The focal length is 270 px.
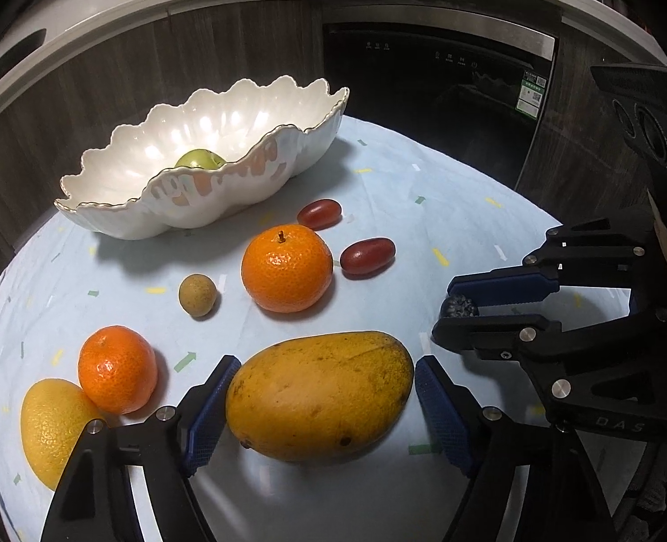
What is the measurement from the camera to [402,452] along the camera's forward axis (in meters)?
0.092

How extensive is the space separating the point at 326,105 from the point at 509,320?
0.790ft

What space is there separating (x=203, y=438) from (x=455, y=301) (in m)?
0.122

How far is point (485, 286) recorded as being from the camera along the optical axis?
121 millimetres

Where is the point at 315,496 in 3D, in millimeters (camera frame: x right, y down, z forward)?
(-7, 88, 80)

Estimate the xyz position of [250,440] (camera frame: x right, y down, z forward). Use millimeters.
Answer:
(-28, 57, 76)

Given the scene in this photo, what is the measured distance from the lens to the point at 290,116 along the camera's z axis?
273 millimetres

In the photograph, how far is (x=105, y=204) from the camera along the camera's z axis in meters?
0.109

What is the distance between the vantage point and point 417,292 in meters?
0.147

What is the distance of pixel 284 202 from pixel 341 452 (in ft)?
0.573

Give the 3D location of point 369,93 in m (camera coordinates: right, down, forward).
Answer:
(0.094, -0.457, 0.592)

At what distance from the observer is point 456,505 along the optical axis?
72mm

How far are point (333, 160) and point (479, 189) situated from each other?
0.138 m

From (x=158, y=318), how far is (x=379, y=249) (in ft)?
0.447

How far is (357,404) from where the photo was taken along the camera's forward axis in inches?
3.15

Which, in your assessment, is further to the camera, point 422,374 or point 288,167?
point 288,167

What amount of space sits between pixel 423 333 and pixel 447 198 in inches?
4.98

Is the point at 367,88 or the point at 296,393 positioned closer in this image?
the point at 296,393

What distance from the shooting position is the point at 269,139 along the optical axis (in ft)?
0.424

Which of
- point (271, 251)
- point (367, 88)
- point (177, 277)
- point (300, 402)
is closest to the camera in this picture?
point (300, 402)

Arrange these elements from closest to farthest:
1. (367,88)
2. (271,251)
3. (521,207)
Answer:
(271,251) < (521,207) < (367,88)

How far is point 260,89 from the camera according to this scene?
0.284 metres
